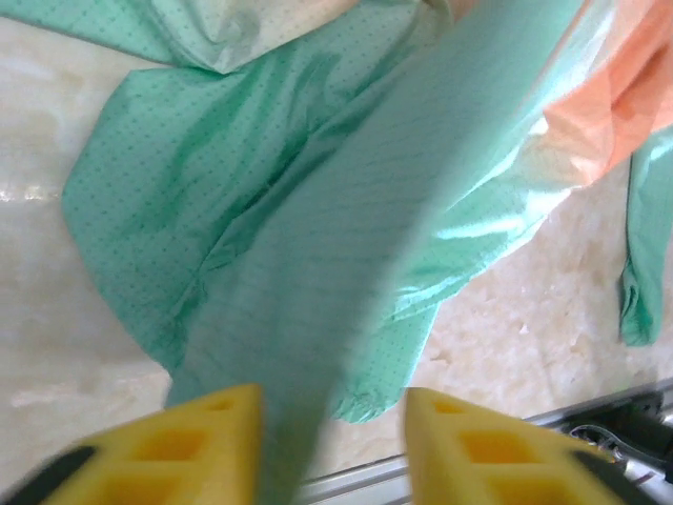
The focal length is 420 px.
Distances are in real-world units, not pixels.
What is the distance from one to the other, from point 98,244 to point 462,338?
306mm

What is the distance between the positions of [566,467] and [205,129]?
0.757 feet

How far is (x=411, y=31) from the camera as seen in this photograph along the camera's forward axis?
0.897 feet

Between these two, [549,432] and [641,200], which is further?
[641,200]

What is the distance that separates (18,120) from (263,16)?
14.1cm

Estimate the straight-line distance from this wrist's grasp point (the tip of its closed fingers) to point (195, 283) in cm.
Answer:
16.9

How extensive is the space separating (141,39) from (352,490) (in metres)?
0.36

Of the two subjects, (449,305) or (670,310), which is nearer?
(449,305)

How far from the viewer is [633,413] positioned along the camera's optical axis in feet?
1.69

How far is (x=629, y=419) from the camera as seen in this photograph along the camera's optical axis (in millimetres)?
509

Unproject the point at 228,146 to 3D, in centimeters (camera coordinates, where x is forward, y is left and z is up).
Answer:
(24.4, 6.0, 6.4)

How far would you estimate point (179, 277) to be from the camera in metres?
0.24

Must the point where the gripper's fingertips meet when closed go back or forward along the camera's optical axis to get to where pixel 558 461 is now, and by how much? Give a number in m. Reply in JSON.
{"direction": "back", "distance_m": 0.032}

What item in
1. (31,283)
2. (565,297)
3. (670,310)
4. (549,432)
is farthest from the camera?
(670,310)

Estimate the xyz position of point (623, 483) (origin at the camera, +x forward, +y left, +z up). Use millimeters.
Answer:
(57, -41, -32)

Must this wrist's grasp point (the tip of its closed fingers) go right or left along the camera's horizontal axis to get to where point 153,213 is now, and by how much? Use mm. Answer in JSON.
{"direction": "left", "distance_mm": 100}

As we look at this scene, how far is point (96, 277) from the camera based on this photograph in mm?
228

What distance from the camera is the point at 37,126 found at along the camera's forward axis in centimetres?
21.4

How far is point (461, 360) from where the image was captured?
38.6cm

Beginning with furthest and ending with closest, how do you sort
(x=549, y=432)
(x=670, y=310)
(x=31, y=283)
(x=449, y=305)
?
1. (x=670, y=310)
2. (x=449, y=305)
3. (x=31, y=283)
4. (x=549, y=432)

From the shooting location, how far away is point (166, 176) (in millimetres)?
231

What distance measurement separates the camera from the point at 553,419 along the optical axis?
46.9 cm

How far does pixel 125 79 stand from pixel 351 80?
132 millimetres

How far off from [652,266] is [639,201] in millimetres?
82

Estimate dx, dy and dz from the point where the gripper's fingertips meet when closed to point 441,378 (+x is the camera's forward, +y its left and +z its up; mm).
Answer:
(283, -101, -77)

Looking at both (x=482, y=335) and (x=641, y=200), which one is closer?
(x=482, y=335)

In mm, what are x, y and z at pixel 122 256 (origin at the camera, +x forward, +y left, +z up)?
(228, 115, 0)
